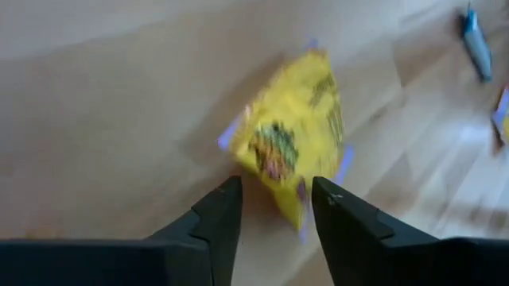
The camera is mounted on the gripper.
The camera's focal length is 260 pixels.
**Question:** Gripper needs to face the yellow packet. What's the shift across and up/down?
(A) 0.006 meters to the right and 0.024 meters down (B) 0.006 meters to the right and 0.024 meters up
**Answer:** (B)

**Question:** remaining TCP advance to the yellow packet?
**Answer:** 0.007 meters

